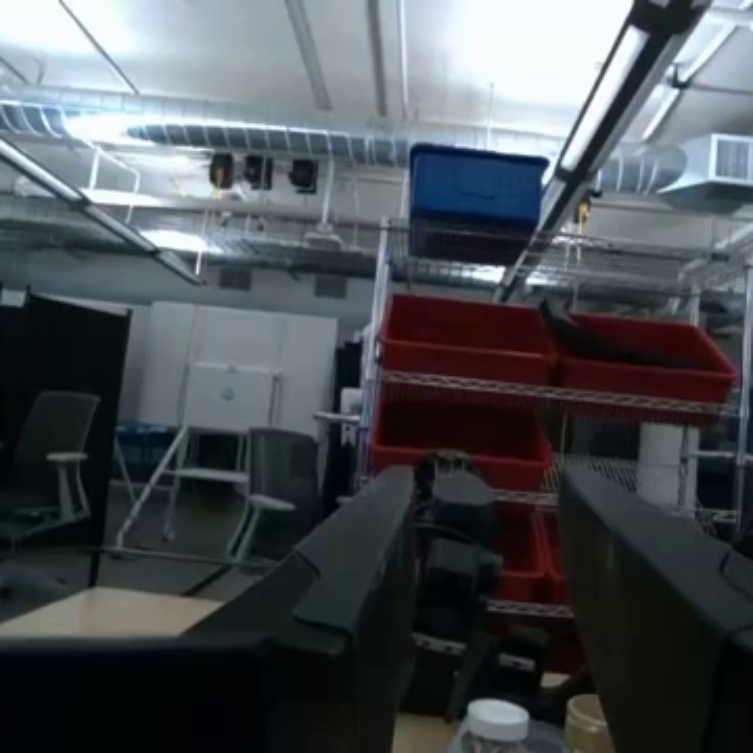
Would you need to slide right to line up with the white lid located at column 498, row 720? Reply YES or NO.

YES.

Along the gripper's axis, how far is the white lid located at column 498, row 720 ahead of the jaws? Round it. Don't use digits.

Twenty-seven centimetres.

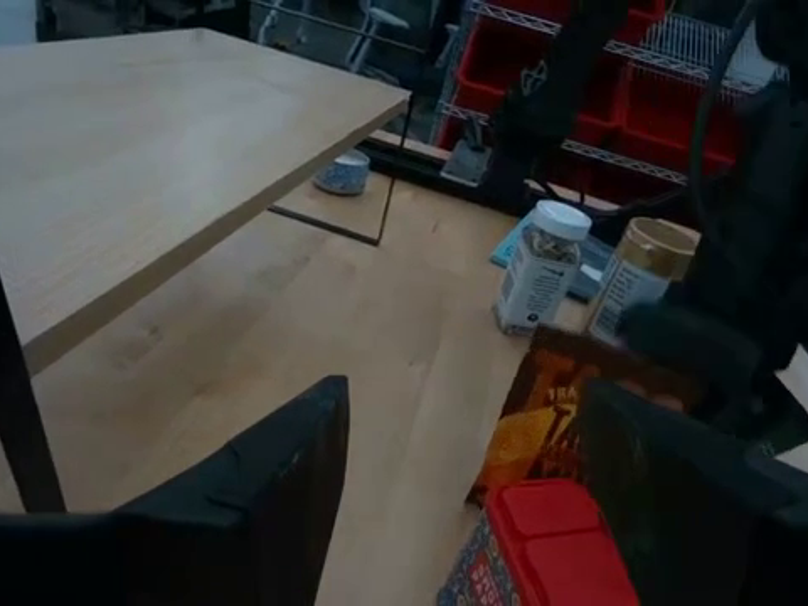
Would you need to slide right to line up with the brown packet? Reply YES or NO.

YES.

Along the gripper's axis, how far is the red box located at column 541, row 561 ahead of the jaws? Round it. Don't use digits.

Five centimetres.

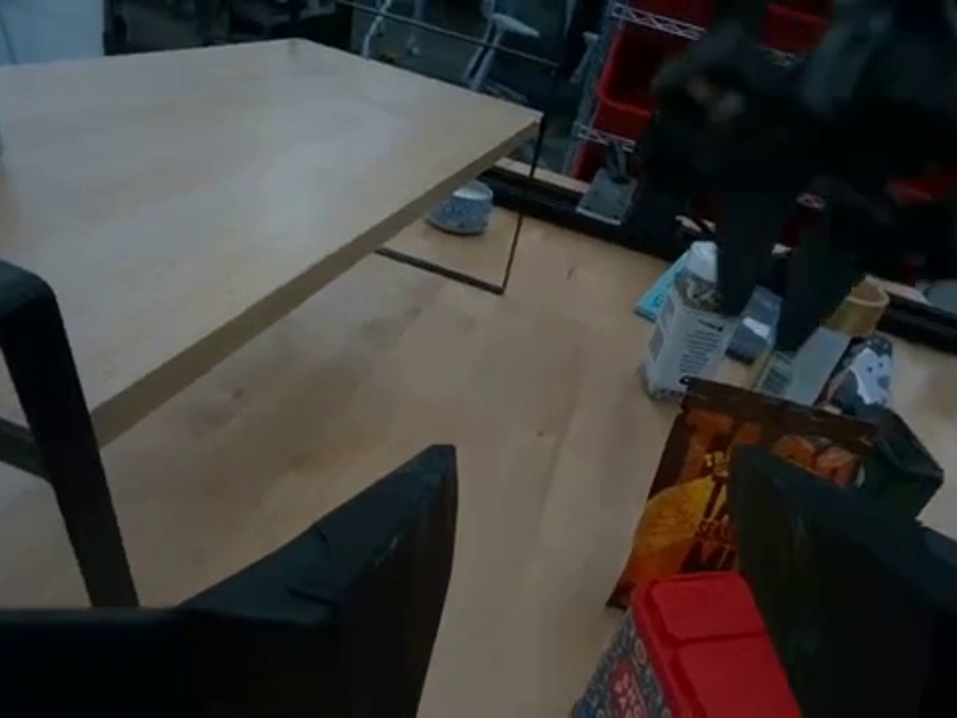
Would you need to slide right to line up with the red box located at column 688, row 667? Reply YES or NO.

YES.

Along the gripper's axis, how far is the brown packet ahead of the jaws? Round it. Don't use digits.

Fourteen centimetres.

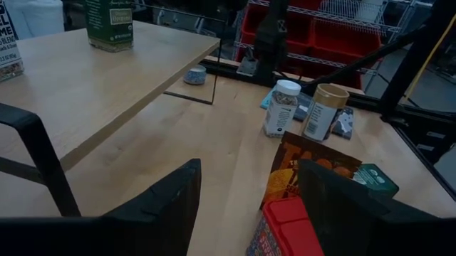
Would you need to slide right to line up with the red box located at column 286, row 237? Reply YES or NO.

YES.

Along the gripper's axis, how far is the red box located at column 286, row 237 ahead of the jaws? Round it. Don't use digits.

Five centimetres.

